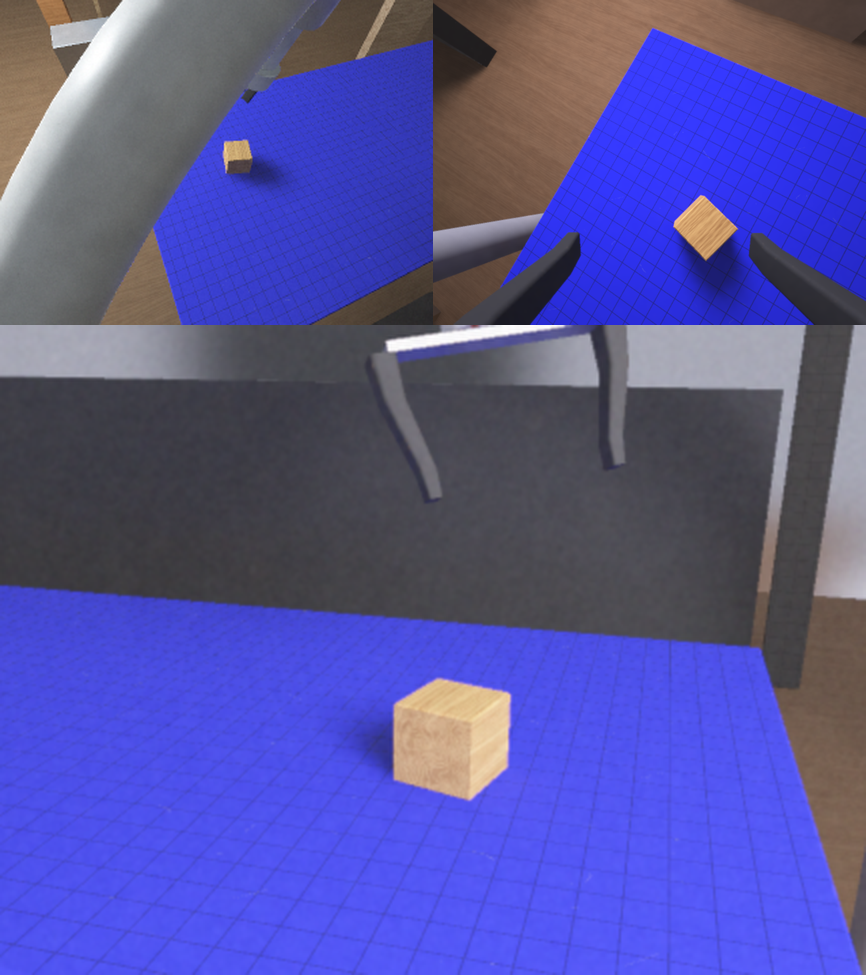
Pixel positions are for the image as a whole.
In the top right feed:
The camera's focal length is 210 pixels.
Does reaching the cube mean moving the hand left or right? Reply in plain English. That's right.
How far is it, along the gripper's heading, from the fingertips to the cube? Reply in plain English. Roughly 12 centimetres ahead of the tips.
